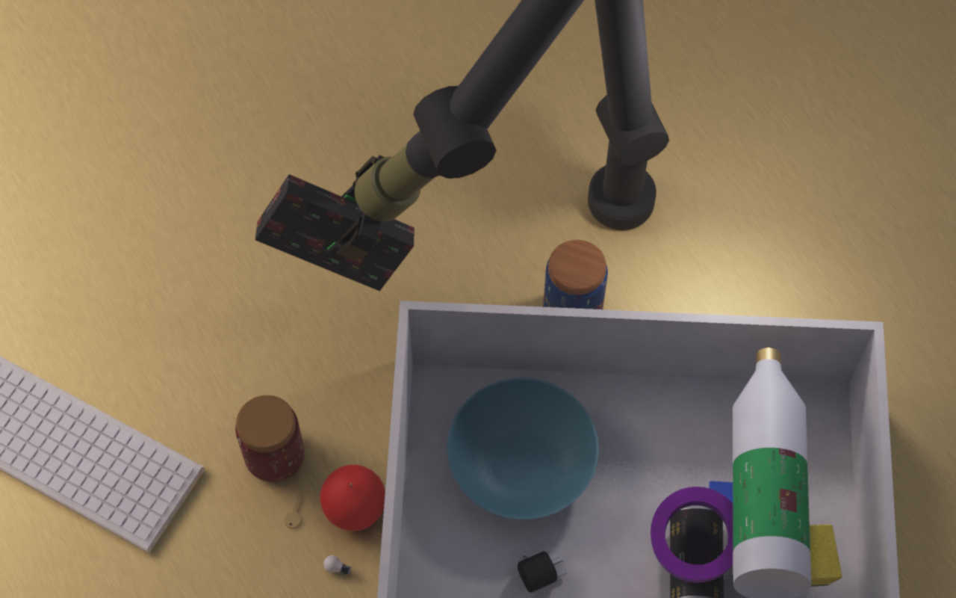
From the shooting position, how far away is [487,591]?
219.7 centimetres

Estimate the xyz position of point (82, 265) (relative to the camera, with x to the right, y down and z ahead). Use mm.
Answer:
(-541, -45, 2407)

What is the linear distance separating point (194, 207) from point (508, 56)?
27.63 inches

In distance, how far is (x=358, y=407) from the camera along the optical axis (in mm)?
2312

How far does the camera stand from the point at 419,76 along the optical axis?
2.545 m

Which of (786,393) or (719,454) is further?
(719,454)

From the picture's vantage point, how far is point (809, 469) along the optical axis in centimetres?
227.1

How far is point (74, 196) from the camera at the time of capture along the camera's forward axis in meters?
2.456

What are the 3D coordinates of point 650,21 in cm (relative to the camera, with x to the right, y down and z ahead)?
(25.5, -40.9, 258.9)

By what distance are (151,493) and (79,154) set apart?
53.4cm

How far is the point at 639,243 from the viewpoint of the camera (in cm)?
242.3

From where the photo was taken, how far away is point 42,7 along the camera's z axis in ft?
8.528

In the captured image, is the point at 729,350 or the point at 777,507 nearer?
the point at 777,507

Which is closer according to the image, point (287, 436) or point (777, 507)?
point (777, 507)

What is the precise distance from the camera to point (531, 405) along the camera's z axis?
228.8 centimetres

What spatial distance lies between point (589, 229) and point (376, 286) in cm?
33.2

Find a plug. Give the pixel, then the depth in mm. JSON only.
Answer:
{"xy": [540, 570], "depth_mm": 2171}

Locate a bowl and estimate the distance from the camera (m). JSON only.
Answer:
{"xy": [523, 448], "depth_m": 2.279}

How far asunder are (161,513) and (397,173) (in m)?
0.552
